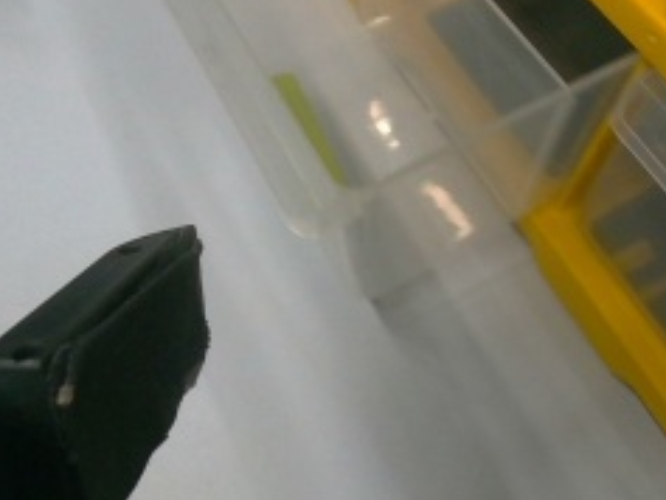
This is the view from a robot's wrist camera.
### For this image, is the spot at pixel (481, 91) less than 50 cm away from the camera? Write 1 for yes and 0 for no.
1

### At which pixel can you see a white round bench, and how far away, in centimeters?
Not in the image

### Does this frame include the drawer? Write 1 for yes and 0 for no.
1

